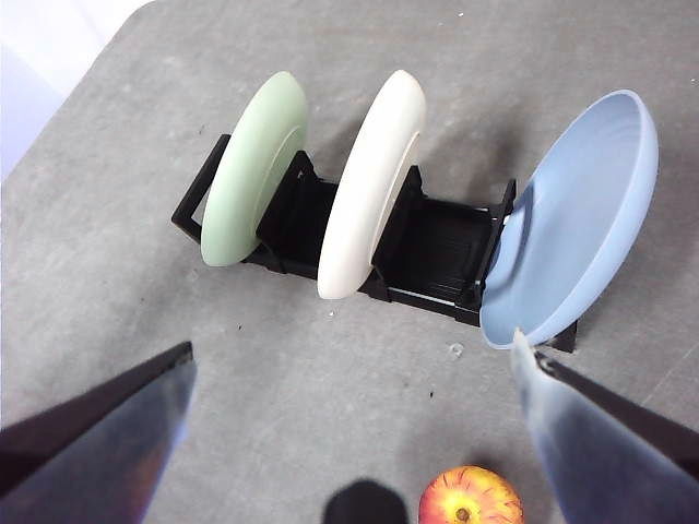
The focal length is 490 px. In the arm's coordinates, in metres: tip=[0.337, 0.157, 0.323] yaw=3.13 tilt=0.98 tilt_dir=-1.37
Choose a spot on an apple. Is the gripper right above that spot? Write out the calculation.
Apple: pixel (469, 496)
Where the gripper would land: (459, 491)
Gap right in the picture ≈ 0.006 m
Gap up in the picture ≈ -0.003 m
Picture right, in the arm's axes = (cos(yaw), sin(yaw)) = (cos(3.13), sin(3.13)) = (-1.000, 0.012)
Picture up, in the arm's axes = (-sin(yaw), cos(yaw)) = (-0.012, -1.000)
Move = gap right × picture right + gap up × picture up = 0.006 × (-1.000, 0.012) + (-0.003) × (-0.012, -1.000) = (-0.006, 0.003) m
Target = tip + move = (0.337, 0.157) + (-0.006, 0.003) = (0.331, 0.160) m
Distance to move = √((-0.006)² + 0.003²) = 0.007 m
Lined up (within 0.02 m)? 0.007 < 0.02, so yes
